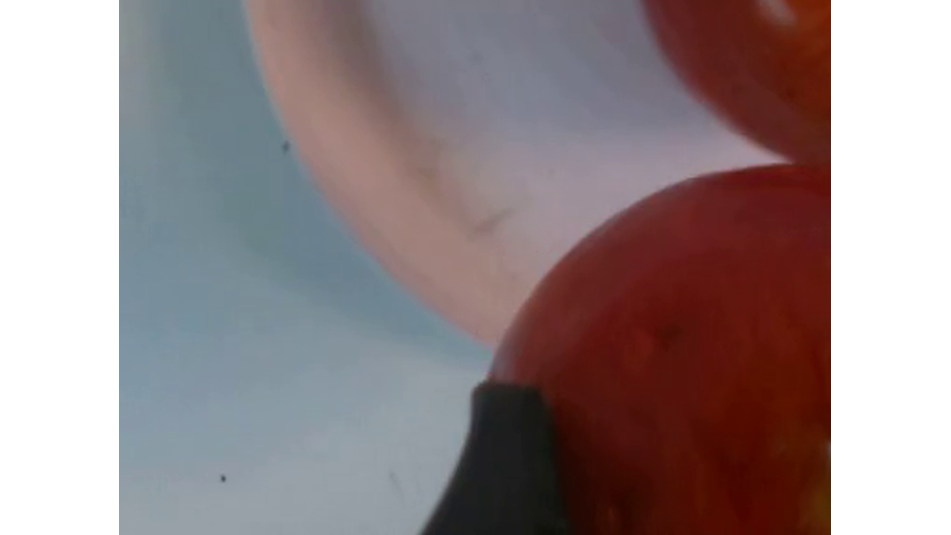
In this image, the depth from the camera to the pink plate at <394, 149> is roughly 24.5cm.
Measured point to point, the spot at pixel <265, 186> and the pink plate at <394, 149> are 3.2cm apart.
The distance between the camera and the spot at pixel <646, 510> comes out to 9.3cm.
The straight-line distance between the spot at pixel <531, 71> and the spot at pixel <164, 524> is 13.7cm.
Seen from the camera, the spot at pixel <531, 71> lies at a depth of 24.2cm.
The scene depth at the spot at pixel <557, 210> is 24.6cm.
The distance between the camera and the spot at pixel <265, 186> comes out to 25.4cm.
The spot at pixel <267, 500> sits 26.6cm from the camera.
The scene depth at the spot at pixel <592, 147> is 24.3cm.
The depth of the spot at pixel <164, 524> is 27.0cm.
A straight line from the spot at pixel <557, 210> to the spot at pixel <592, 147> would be 1.6cm long.
